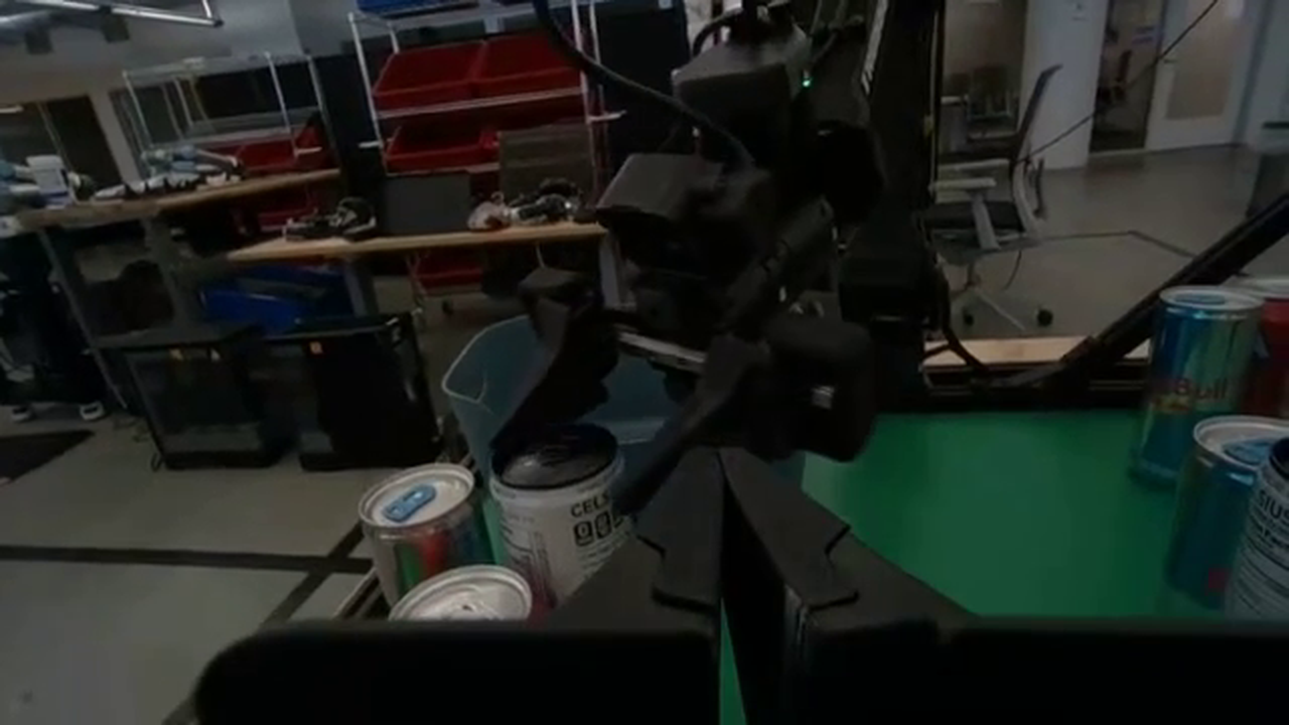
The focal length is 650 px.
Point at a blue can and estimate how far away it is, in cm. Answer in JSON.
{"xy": [1211, 315], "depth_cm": 40.3}
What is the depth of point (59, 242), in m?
2.903
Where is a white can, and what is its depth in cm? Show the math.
Position in the image: (566, 530)
Edge pixels: (501, 530), (608, 503)
Size in pixels = √((608 − 501)² + (530 − 503)²) = 110 px
True size ≈ 4.6 cm
Distance from the camera = focal length × true size ÷ size in pixels = 650 × 4.6 ÷ 110 = 27.2 cm
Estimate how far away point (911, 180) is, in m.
0.557
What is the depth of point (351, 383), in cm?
233.2
